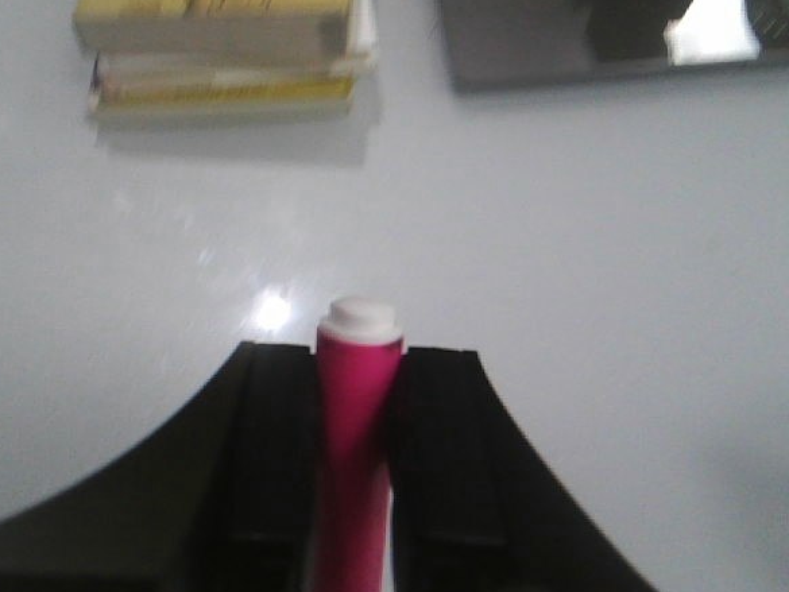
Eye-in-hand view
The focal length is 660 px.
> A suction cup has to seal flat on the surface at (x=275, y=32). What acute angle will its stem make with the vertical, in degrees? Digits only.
86
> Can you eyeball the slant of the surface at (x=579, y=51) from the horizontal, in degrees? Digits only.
1
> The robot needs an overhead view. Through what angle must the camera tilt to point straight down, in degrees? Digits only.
27
